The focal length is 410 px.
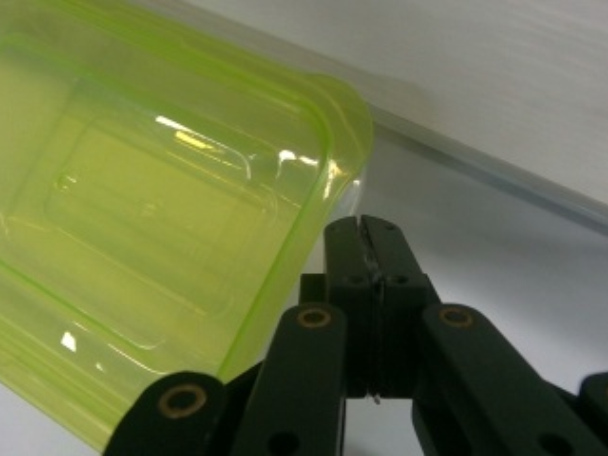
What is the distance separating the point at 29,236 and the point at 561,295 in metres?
0.211

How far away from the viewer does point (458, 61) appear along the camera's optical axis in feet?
0.447

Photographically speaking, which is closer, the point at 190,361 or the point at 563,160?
the point at 563,160

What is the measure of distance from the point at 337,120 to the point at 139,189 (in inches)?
3.40

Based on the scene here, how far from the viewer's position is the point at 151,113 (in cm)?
17.5

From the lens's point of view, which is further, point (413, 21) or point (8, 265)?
point (8, 265)

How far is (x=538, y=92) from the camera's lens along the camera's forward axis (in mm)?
129

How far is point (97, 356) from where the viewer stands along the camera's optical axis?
16.9 cm

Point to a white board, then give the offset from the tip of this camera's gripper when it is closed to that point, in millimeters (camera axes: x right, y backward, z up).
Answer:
[570, 105], offset (71, -15, 46)

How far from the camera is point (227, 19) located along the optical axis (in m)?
0.158

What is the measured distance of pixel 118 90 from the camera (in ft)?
0.590

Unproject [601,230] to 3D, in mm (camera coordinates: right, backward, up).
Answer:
(101, -135, -1)

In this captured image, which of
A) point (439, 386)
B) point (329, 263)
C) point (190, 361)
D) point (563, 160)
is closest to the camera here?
point (439, 386)

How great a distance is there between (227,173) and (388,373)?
0.110 meters

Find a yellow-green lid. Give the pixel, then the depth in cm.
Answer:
(114, 217), 17.4 cm

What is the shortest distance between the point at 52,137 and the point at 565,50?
203mm

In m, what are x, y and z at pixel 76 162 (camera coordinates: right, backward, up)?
(-0.097, -0.181, 0.028)

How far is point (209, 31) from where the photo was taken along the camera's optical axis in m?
0.166

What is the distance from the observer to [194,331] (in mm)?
161
